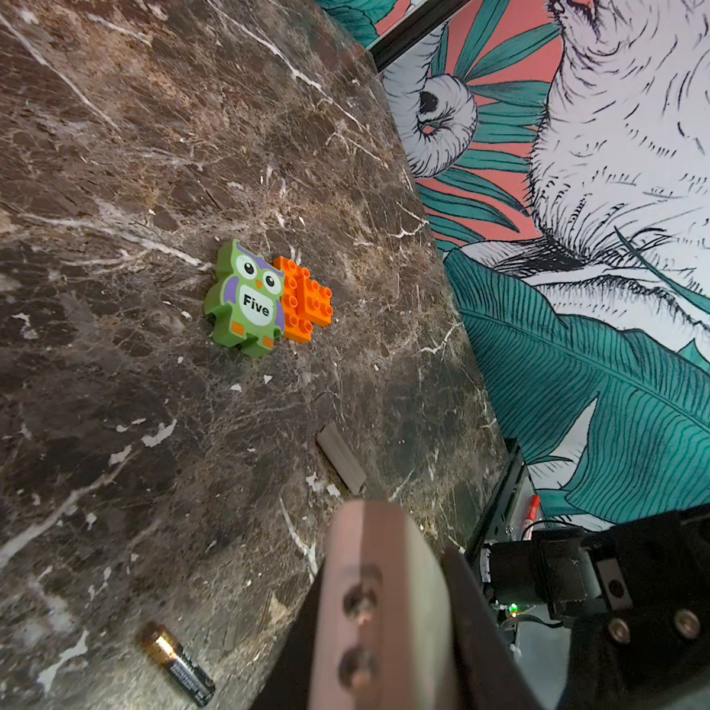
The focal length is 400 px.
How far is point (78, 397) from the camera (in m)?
0.193
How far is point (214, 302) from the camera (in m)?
0.262
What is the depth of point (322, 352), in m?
0.355
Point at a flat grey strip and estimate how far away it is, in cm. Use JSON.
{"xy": [340, 457], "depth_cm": 33.1}
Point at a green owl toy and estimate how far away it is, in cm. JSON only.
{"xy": [245, 300], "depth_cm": 27.5}
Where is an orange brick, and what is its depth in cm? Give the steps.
Pixel: (307, 300)
Endpoints: (300, 266), (311, 340)
Apparent span = √((311 - 300)² + (340 - 266)²) = 75 px
Physical span ≈ 6.2 cm
Depth = focal length × physical span / apparent span = 400 × 6.2 / 75 = 33.1 cm
